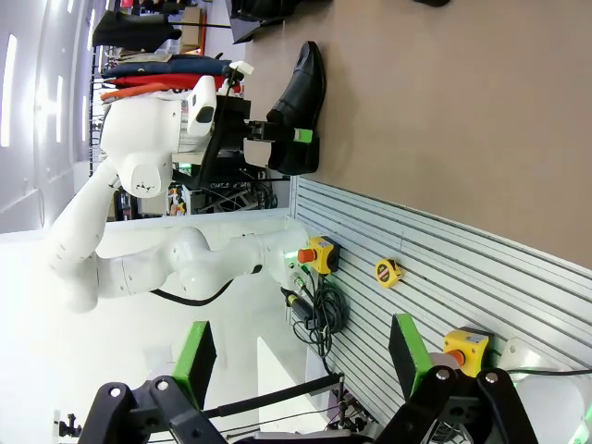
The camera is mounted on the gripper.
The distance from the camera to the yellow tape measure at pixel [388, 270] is 69 cm.
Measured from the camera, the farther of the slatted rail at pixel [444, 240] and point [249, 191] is point [249, 191].
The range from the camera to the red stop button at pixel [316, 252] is 88 cm.
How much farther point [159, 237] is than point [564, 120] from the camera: 166 cm.
